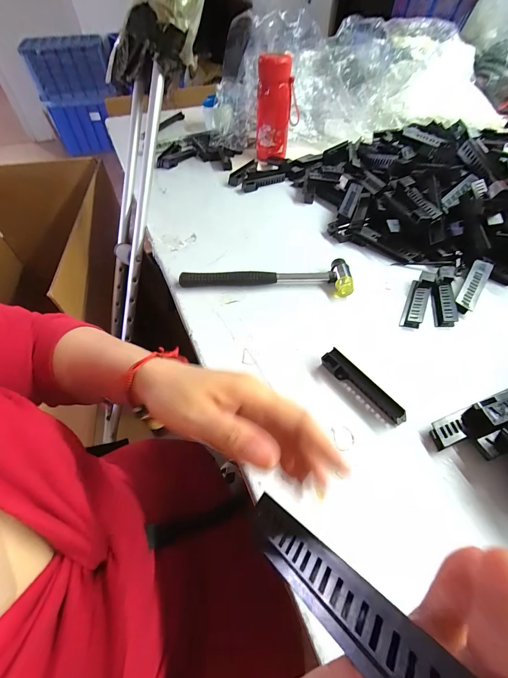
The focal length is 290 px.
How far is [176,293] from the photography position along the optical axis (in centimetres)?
40.7

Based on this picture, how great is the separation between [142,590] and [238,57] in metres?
0.887

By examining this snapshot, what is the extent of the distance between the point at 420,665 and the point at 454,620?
19 millimetres

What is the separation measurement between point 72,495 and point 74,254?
72.0 cm

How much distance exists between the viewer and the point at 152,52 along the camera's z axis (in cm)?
40.8

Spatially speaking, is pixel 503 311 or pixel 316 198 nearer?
pixel 503 311

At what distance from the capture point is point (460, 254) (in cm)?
41.1

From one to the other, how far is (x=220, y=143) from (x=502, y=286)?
61.1 cm

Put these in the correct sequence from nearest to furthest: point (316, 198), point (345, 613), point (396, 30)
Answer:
point (345, 613), point (316, 198), point (396, 30)

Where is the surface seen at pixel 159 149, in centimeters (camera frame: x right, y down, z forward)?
(-22.5, -45.2, 69.4)

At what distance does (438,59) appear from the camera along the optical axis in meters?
0.636

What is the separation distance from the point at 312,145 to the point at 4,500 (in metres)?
0.838

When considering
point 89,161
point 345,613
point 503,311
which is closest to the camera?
point 345,613

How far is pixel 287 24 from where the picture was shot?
0.529 m

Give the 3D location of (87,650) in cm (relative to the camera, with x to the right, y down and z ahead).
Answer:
(-10.1, 18.8, 17.6)

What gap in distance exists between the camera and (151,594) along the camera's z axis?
0.916ft

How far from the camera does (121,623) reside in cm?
20.7

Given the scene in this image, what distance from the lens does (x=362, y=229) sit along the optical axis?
456 mm

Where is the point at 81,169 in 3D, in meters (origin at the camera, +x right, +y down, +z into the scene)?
(-0.513, -0.505, 0.867)

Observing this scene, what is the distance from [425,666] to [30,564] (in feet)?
0.714

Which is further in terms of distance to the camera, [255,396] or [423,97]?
[423,97]

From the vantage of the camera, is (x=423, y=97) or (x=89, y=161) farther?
(x=89, y=161)

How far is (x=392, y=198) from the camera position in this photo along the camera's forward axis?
0.461m
